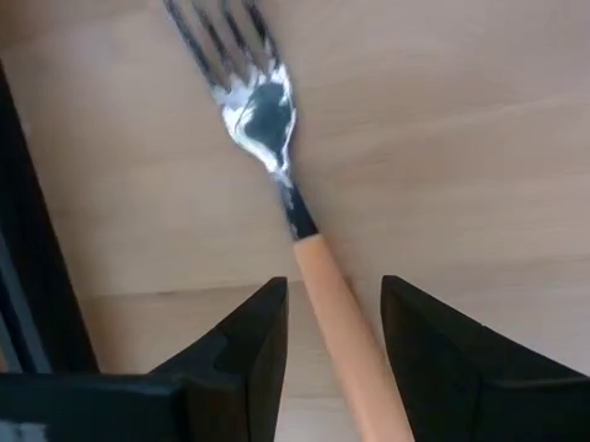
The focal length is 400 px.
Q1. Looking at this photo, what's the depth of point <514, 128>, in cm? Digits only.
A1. 11.7

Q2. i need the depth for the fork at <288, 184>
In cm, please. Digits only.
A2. 12.6

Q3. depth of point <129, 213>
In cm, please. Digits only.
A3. 13.5

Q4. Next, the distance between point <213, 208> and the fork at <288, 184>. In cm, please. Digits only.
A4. 2.6

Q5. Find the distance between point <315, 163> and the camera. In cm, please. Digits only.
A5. 12.6

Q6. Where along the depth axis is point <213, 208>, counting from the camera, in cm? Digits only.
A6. 13.1

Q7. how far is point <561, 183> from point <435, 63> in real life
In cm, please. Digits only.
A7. 5.3

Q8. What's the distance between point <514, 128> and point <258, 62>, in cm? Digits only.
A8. 7.8

